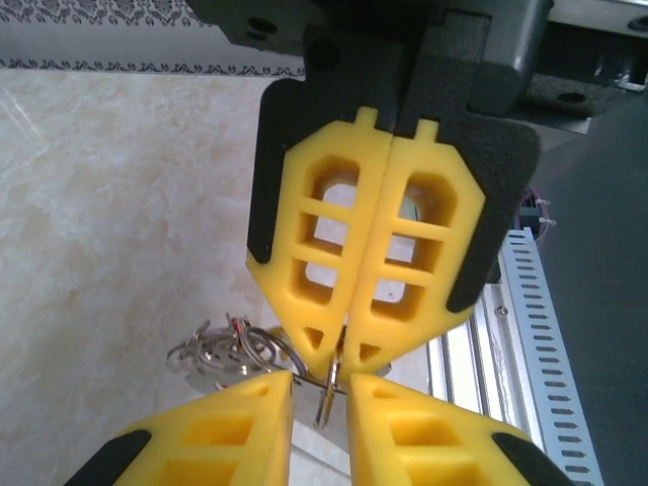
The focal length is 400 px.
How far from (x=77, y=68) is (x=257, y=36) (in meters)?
0.78

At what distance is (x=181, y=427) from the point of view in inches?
2.62

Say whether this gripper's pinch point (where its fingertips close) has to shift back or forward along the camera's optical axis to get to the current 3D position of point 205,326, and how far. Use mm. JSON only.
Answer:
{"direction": "forward", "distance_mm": 285}

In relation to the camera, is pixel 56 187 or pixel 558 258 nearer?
pixel 558 258

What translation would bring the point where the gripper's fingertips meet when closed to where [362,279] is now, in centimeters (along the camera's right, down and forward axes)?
(0.9, -2.7, -0.5)

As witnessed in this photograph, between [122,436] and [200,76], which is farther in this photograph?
[200,76]

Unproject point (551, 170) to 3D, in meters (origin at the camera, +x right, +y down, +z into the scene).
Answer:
(0.294, -0.095, 0.495)

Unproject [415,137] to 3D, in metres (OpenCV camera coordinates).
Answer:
(0.019, -0.021, 0.076)

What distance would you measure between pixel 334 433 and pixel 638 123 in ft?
1.89

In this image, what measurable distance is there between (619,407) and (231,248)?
39.2cm

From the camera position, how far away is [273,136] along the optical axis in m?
0.08

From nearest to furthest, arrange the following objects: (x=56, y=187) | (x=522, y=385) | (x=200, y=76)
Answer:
(x=522, y=385)
(x=56, y=187)
(x=200, y=76)

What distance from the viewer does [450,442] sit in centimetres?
6.7

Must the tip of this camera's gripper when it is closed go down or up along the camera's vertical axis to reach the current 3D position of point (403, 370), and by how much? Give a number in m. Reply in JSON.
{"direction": "down", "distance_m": 0.079}

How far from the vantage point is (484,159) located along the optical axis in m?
0.08

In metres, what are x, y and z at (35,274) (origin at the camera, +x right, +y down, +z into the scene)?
(-0.300, 0.030, 0.419)

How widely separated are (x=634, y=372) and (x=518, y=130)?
1.317ft

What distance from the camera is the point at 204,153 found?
1.706 feet

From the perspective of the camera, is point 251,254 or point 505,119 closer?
point 505,119

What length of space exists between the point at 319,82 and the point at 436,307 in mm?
54

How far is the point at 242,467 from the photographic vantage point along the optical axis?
5.7 cm

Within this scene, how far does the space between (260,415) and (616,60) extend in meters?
0.10

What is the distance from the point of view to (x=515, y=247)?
17.04 inches

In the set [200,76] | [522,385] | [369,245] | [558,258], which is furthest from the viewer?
[200,76]

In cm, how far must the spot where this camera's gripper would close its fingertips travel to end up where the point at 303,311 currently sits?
1.9

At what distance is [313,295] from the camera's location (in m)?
0.10

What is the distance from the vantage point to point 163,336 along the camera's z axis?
381 millimetres
